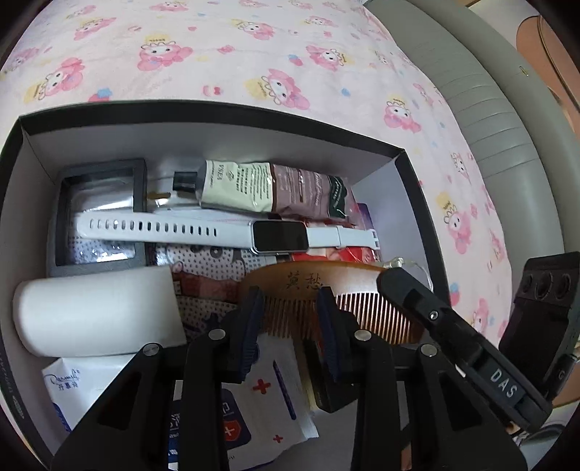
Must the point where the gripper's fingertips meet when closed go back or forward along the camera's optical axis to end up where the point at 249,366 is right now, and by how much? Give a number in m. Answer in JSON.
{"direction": "back", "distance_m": 0.060}

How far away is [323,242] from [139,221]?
0.130 meters

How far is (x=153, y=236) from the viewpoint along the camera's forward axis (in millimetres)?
103

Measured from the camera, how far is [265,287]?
0.124 metres

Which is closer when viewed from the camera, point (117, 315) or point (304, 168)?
point (117, 315)

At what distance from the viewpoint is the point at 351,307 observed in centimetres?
12.0

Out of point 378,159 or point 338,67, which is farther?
point 338,67

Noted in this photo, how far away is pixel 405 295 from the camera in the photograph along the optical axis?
11.3cm

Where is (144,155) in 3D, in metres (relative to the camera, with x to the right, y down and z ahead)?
(-0.087, -0.049, 0.107)

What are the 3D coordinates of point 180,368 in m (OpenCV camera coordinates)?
(-0.038, 0.047, 0.062)

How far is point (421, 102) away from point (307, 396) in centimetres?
57.5

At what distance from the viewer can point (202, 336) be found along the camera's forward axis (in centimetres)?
7.4

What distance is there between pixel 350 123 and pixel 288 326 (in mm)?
290

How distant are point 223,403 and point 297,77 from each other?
38.1 cm

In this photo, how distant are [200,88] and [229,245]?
19.7 cm

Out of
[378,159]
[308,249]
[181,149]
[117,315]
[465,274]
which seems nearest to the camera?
[117,315]

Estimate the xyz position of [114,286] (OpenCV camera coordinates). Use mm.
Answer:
(-76, 22, 74)

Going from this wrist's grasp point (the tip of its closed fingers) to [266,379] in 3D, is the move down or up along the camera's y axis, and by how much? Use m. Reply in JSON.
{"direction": "down", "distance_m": 0.047}

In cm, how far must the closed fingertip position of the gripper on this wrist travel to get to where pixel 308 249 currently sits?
4.5

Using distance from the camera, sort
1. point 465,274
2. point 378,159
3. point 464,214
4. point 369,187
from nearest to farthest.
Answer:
point 378,159
point 369,187
point 465,274
point 464,214

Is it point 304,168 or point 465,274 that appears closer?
point 304,168

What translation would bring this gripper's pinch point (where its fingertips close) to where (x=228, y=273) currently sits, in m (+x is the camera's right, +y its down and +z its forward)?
(-0.038, -0.011, 0.006)

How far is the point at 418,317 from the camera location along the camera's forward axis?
104 millimetres

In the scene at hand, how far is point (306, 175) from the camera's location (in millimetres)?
163

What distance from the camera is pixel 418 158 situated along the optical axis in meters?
0.301

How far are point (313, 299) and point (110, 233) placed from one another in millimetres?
117

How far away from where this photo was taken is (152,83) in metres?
0.172
